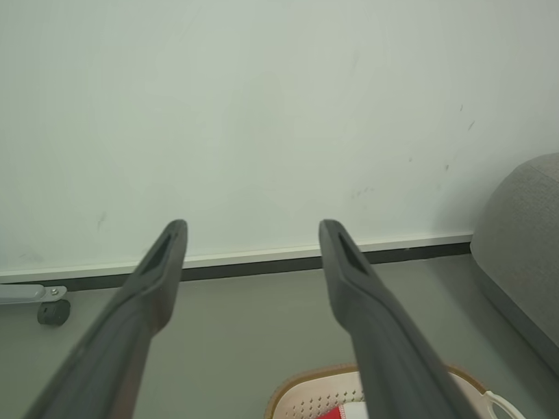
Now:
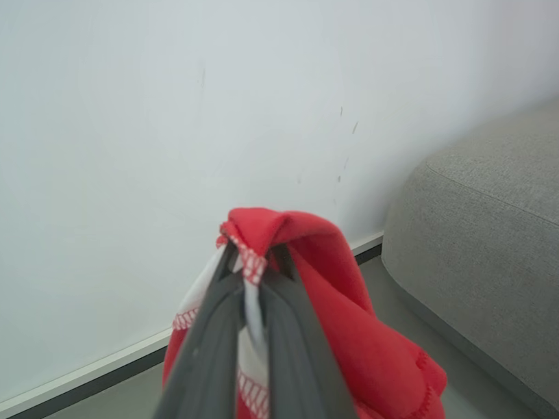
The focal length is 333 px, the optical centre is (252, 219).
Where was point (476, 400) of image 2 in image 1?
[528, 377]
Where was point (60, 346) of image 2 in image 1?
[208, 237]
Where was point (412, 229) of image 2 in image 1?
[501, 214]
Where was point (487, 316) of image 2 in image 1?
[550, 294]
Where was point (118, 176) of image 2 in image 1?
[277, 127]
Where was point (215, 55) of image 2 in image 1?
[363, 51]
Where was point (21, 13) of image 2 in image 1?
[251, 13]
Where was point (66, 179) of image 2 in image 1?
[246, 121]
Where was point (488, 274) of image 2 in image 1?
[557, 256]
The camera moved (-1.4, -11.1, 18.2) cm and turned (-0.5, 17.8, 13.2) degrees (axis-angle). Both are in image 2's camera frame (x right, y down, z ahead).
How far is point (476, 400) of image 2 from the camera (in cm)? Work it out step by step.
Same point in image 1: (528, 377)
Lens distortion: too large to triangulate
Depth by eye ≈ 51.2 cm
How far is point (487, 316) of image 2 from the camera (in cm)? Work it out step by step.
Same point in image 1: (550, 294)
Lens distortion: too large to triangulate
Depth by eye ≈ 44.3 cm
